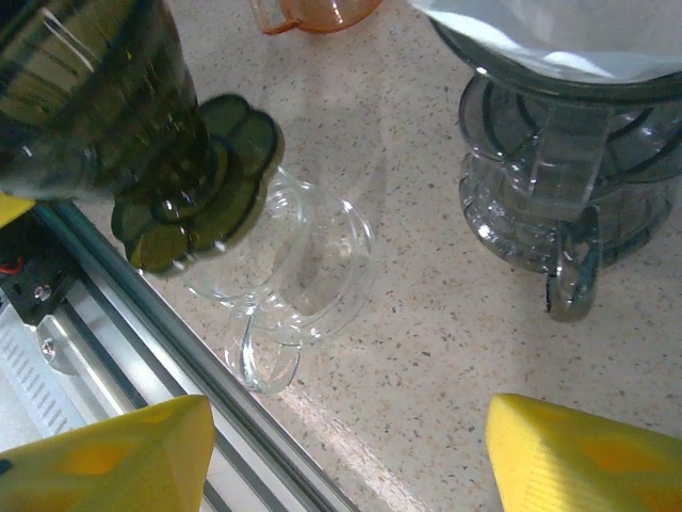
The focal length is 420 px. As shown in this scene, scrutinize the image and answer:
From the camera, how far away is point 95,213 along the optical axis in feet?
1.283

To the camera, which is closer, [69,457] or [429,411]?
[69,457]

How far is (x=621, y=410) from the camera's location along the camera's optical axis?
0.213 meters

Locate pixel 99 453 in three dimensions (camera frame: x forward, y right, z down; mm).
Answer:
(71, -42, 33)

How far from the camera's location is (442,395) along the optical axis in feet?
0.804

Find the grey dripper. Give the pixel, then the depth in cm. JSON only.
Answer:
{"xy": [565, 181], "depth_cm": 10.0}

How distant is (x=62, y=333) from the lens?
1.195ft

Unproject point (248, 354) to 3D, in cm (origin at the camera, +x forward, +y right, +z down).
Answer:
(29.6, -6.7, 6.7)

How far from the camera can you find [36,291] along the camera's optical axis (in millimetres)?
369

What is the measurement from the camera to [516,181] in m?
0.165

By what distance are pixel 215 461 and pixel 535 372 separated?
0.215m

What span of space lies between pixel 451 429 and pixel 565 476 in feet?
0.626

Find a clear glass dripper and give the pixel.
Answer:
(288, 277)

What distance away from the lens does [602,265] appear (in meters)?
0.222

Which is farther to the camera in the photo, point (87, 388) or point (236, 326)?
point (87, 388)

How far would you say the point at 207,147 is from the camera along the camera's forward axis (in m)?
0.177

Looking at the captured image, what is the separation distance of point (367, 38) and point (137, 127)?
0.256 m

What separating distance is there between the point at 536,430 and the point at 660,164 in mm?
128

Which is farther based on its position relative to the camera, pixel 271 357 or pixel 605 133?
pixel 271 357
